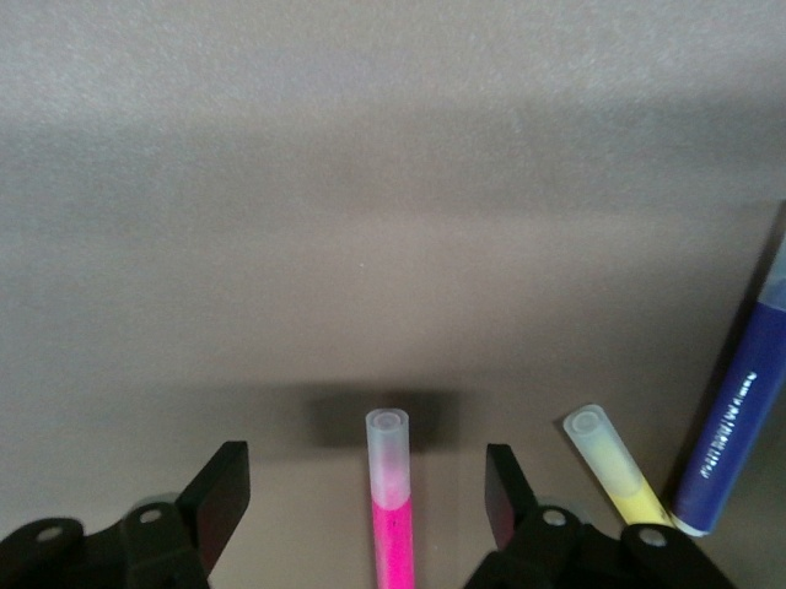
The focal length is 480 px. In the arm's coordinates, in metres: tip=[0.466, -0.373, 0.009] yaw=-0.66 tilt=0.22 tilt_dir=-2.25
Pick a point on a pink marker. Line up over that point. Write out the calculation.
Pink marker: pixel (386, 426)
Where the gripper would land: (369, 454)
Gap right in the image ≈ 0.007 m
Gap up in the image ≈ 0.012 m
Image right, in the arm's axes = (cos(yaw), sin(yaw)) = (cos(-0.66), sin(-0.66)) = (0.790, -0.613)
Image up, in the arm's axes = (-sin(yaw), cos(yaw)) = (0.613, 0.790)
Move = gap right * image right + gap up * image up = 0.007 * (0.790, -0.613) + 0.012 * (0.613, 0.790) = (0.013, 0.005) m
Target = tip + move = (0.466, -0.373) + (0.013, 0.005) = (0.479, -0.368) m
Length of the move = sqrt(0.013^2 + 0.005^2) = 0.014 m
Lined up before the move (within 0.02 m)? 0.014 < 0.02, so yes
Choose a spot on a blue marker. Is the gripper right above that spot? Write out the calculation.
Blue marker: pixel (754, 377)
Where the gripper would land: (369, 454)
Gap right in the image ≈ 0.133 m
Gap up in the image ≈ 0.032 m
Image right, in the arm's axes = (cos(yaw), sin(yaw)) = (cos(-0.66), sin(-0.66)) = (0.790, -0.613)
Image up, in the arm's axes = (-sin(yaw), cos(yaw)) = (0.613, 0.790)
Move = gap right * image right + gap up * image up = 0.133 * (0.790, -0.613) + 0.032 * (0.613, 0.790) = (0.125, -0.056) m
Target = tip + move = (0.466, -0.373) + (0.125, -0.056) = (0.591, -0.429) m
Length of the move = sqrt(0.125^2 + (-0.056)^2) = 0.137 m
Lined up (within 0.02 m)? 0.137 >= 0.02, so no
